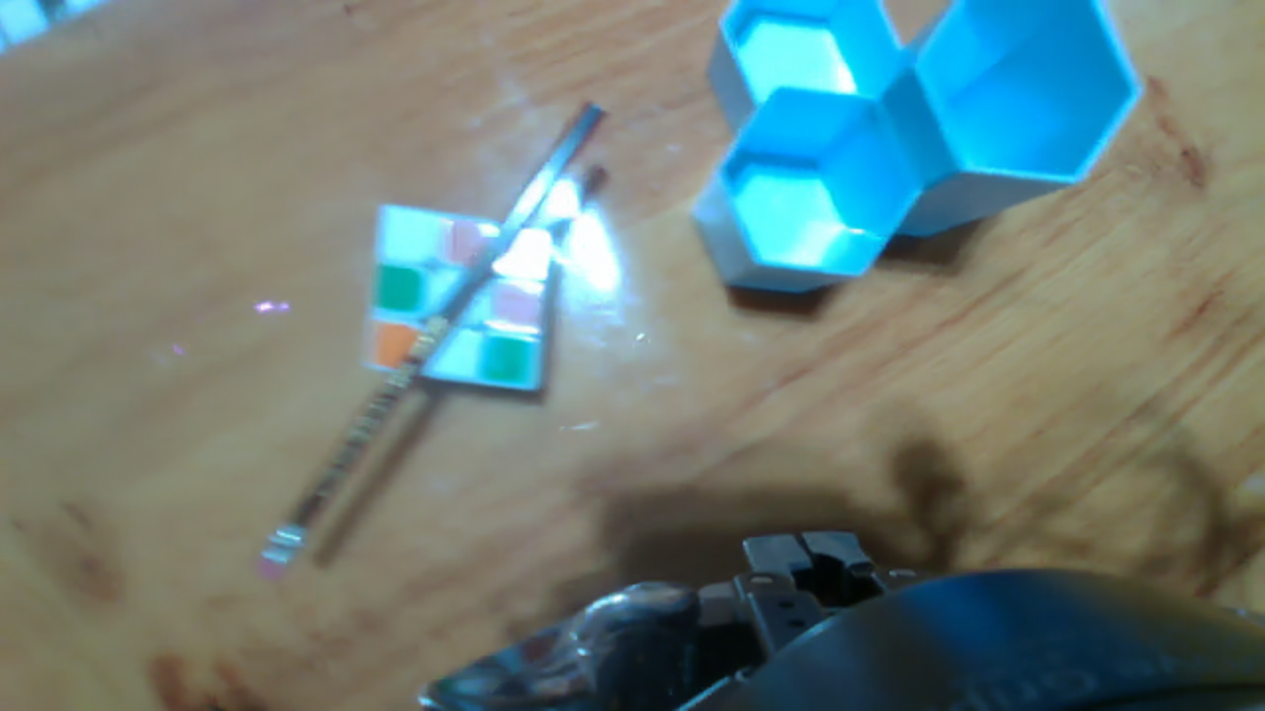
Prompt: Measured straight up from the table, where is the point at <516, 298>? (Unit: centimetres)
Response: Approximately 5.6 centimetres

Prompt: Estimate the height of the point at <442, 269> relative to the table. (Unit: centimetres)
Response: Approximately 5.6 centimetres

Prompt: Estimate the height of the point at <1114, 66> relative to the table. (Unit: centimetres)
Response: Approximately 11.0 centimetres

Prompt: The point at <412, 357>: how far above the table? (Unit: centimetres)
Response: Approximately 6.2 centimetres

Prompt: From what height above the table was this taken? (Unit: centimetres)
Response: Approximately 35.6 centimetres

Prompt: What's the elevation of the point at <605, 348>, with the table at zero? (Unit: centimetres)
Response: Approximately 0.0 centimetres

